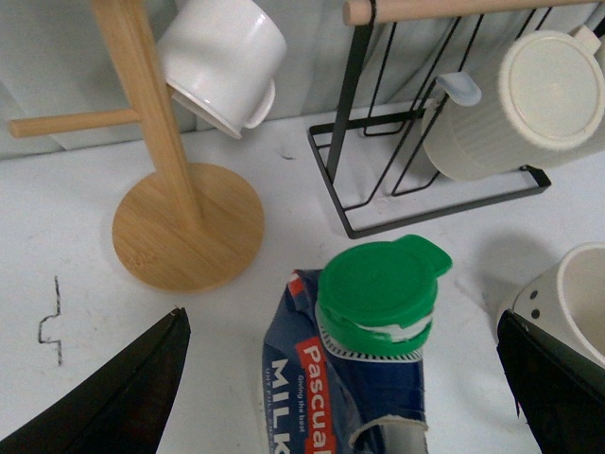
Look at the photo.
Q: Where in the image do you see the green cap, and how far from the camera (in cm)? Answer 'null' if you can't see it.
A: [378, 288], 9.5 cm
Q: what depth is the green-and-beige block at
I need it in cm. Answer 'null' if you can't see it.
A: null
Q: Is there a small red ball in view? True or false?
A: false
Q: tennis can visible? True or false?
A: false
